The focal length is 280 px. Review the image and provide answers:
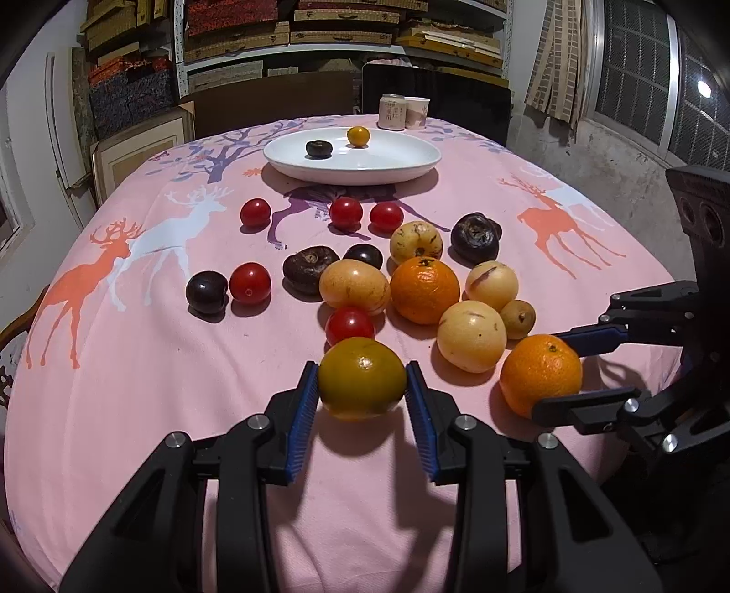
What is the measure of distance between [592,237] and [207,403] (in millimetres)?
470

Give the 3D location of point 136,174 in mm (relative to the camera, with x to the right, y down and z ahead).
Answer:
(-482, -271, 412)

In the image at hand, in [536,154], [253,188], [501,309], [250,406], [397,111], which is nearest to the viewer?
[250,406]

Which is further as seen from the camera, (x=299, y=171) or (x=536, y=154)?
(x=536, y=154)

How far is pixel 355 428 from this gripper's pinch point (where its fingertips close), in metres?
0.03

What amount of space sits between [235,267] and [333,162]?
24.3cm

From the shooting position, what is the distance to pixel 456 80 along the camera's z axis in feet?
3.76

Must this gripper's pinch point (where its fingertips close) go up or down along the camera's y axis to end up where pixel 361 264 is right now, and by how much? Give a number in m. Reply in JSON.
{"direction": "up", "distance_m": 0.056}

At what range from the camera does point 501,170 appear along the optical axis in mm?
420

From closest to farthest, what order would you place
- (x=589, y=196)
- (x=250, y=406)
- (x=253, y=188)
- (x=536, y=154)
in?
(x=250, y=406)
(x=253, y=188)
(x=589, y=196)
(x=536, y=154)

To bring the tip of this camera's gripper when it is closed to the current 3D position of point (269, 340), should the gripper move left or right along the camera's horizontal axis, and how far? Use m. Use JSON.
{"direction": "left", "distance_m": 0.058}

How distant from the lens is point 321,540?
87 millimetres

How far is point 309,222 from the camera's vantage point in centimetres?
26.8

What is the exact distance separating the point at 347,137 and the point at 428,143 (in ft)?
0.46

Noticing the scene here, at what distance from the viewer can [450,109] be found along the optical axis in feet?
4.15

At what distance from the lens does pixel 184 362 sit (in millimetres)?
147

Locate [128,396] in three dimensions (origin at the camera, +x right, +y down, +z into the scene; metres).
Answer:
(-0.148, 0.061, 0.125)

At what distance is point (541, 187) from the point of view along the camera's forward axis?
1.288 feet

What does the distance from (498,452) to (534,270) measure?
22.2 cm

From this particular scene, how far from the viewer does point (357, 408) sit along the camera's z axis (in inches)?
4.08

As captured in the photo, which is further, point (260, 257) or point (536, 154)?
point (536, 154)

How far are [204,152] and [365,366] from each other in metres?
0.59

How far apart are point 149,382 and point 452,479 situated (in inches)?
6.86

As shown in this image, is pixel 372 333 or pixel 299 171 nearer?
pixel 372 333

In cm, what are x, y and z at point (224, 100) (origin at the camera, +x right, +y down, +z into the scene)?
(-67.5, -99.0, 100.1)

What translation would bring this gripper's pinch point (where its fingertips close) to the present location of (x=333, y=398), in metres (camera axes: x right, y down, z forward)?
(-0.011, 0.004, -0.025)

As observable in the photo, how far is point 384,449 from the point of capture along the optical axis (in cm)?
12.3
